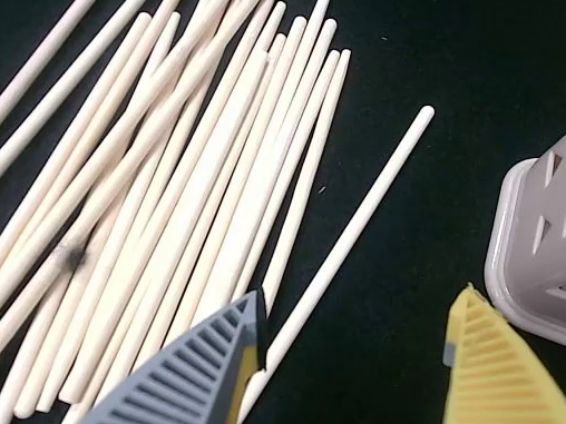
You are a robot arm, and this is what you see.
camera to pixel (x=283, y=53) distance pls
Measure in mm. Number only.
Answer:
211
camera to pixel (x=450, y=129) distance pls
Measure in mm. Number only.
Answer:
209
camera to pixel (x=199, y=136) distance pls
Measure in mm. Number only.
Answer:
193
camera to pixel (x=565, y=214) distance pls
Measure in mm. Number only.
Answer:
151
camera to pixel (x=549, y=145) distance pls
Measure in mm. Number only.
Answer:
212
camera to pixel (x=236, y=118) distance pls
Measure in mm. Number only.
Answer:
196
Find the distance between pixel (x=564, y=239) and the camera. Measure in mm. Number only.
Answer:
146
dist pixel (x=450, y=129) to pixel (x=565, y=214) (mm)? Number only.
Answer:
69
